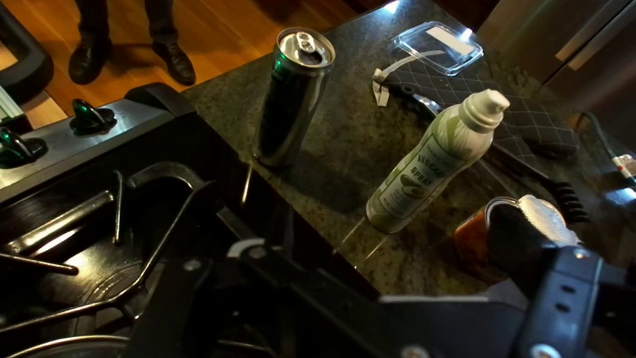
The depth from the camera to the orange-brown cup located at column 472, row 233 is 44.0 centimeters.
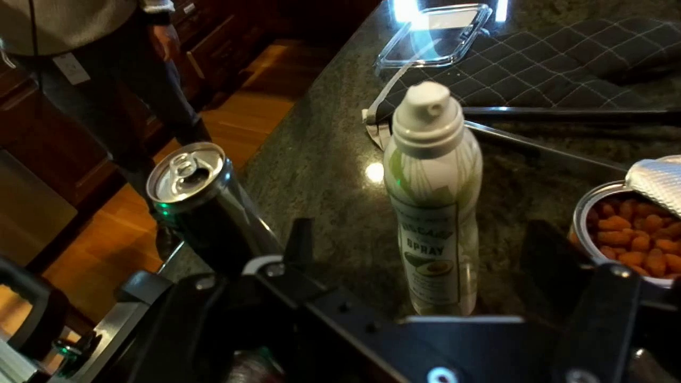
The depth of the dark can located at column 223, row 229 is 27.3 centimeters.
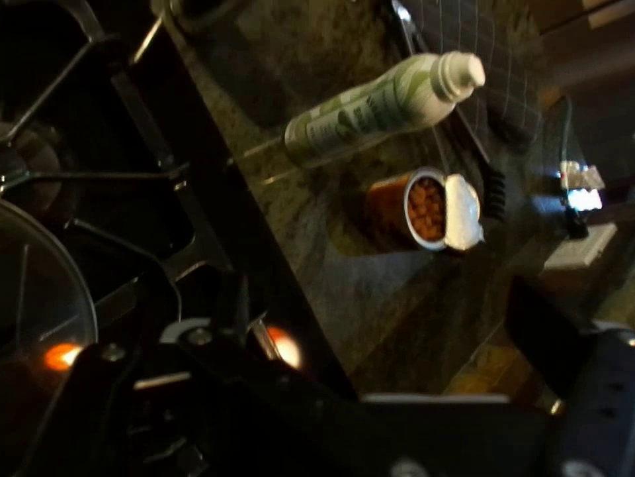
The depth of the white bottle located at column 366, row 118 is 40.2 centimeters.
